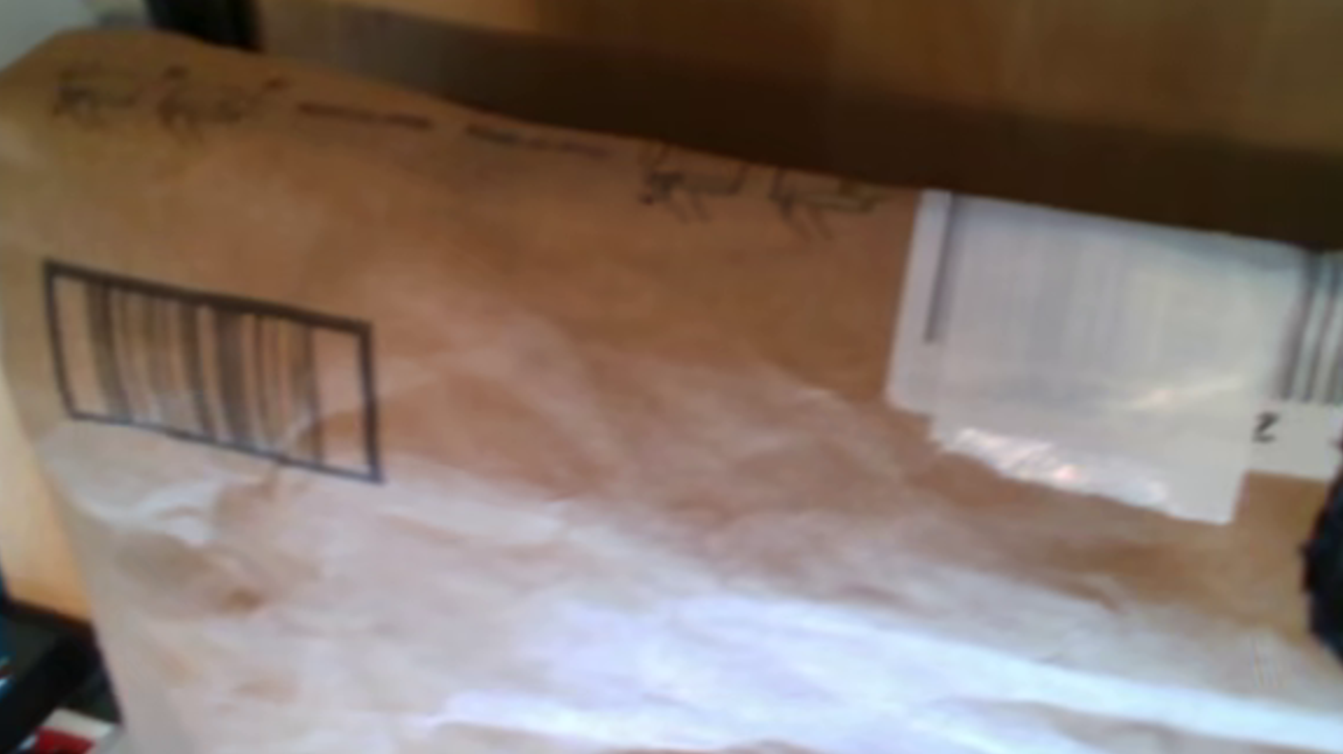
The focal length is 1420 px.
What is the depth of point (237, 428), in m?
0.291
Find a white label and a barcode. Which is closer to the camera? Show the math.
White label: pixel (1096, 355), depth ≈ 22.9 cm
Barcode: pixel (211, 369), depth ≈ 28.4 cm
Comparison: 22.9 < 28.4
Closer: white label
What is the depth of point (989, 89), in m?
0.306
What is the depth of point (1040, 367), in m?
0.232
